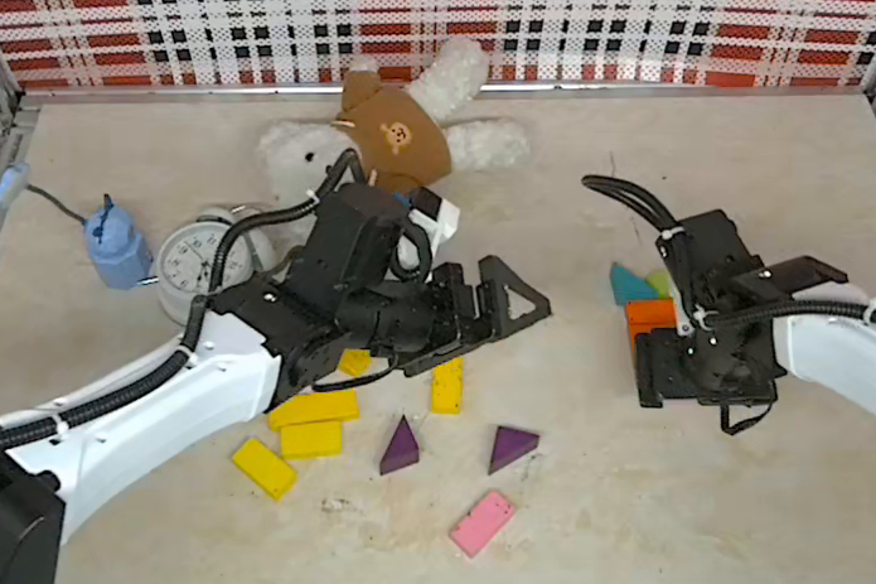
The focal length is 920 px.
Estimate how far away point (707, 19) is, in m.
1.215
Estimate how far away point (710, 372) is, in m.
0.768
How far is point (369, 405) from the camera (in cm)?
95.0
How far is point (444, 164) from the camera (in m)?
1.099
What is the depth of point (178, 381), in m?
0.542
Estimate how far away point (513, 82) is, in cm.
128.9
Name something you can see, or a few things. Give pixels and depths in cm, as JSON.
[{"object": "orange block", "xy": [638, 312], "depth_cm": 101.4}, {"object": "teal triangle block", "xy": [623, 281], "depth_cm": 105.1}, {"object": "white alarm clock", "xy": [185, 259], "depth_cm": 102.7}, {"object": "blue cable connector", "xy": [115, 244], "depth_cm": 98.6}, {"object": "yellow short block", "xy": [300, 440], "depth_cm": 91.5}, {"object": "yellow long block", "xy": [316, 405], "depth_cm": 94.8}]
